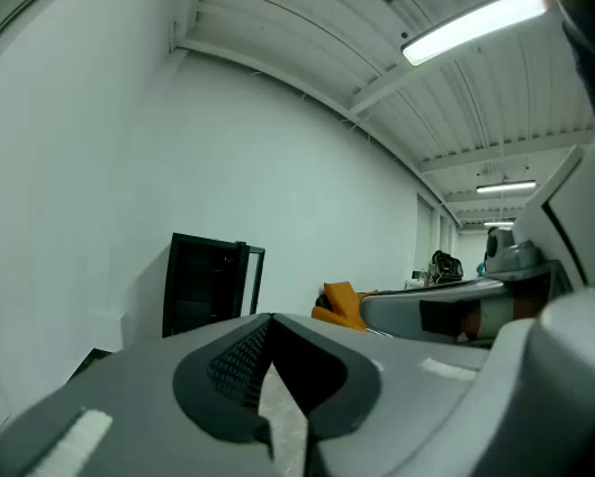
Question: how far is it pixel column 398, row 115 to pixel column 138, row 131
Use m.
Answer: 2.77

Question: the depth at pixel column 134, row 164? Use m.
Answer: 0.81

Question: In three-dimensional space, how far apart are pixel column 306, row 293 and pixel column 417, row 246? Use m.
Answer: 2.78

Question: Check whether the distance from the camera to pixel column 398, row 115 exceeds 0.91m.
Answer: Yes

